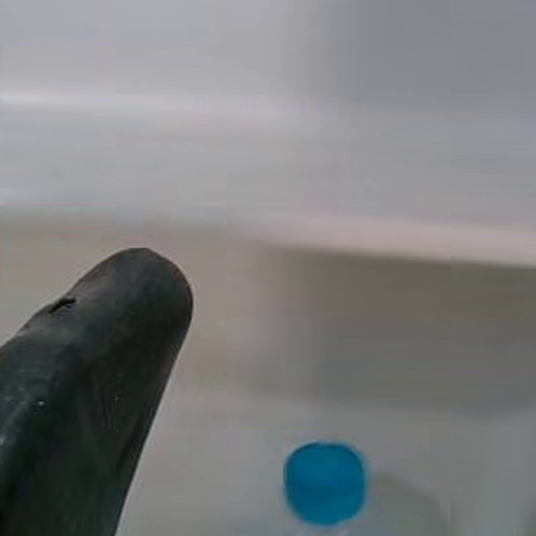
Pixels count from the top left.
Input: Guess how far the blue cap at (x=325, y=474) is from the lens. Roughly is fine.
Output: roughly 0.23 metres
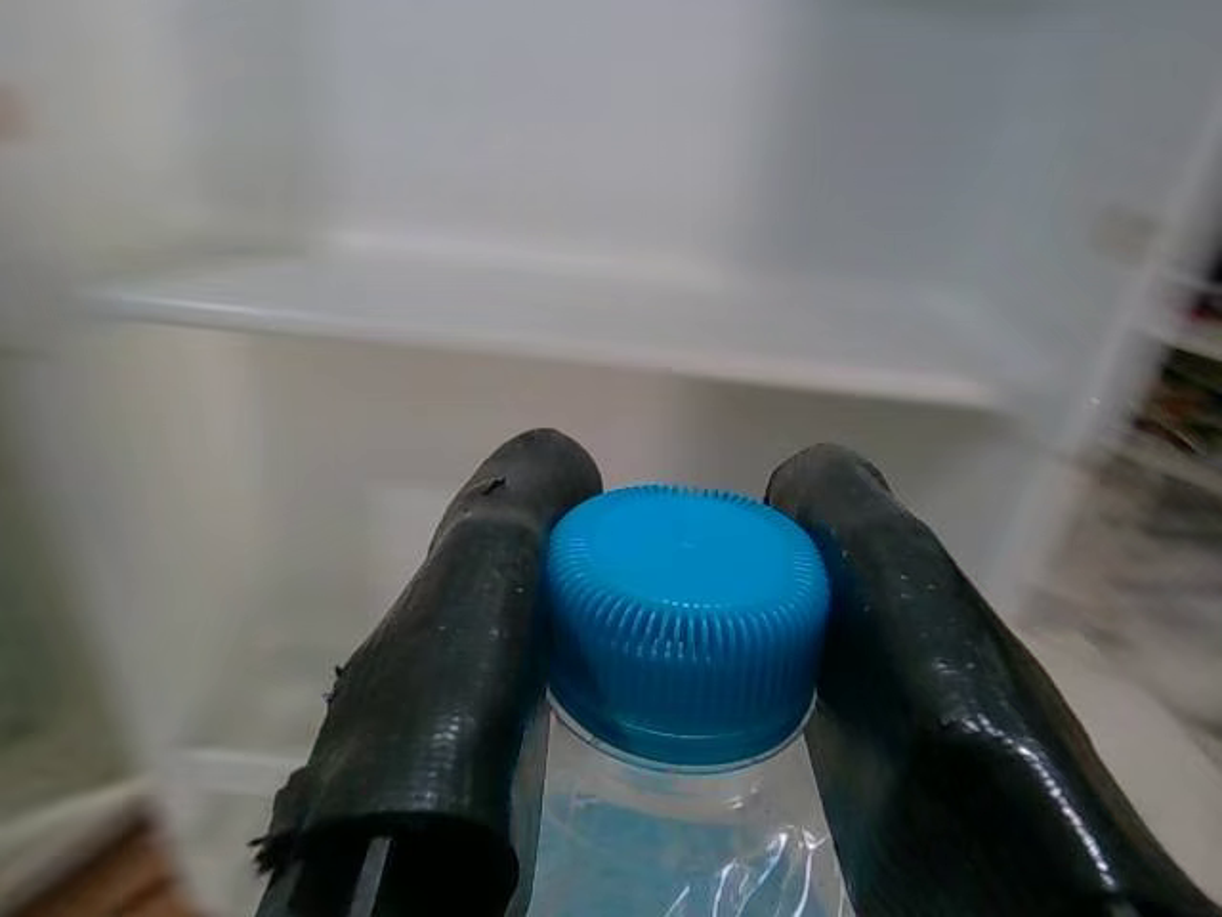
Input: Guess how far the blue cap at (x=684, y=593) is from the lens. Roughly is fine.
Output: roughly 0.07 metres
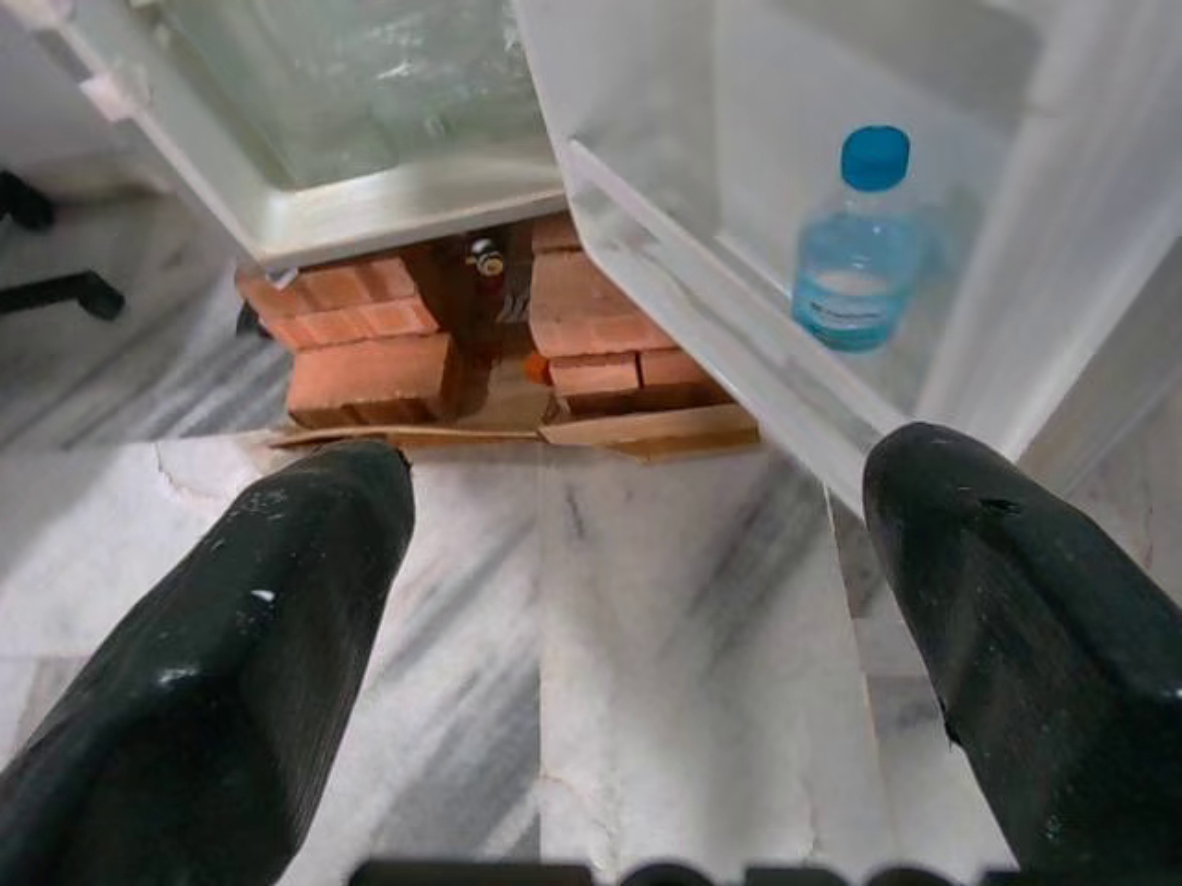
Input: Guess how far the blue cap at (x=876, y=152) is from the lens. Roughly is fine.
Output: roughly 0.33 metres
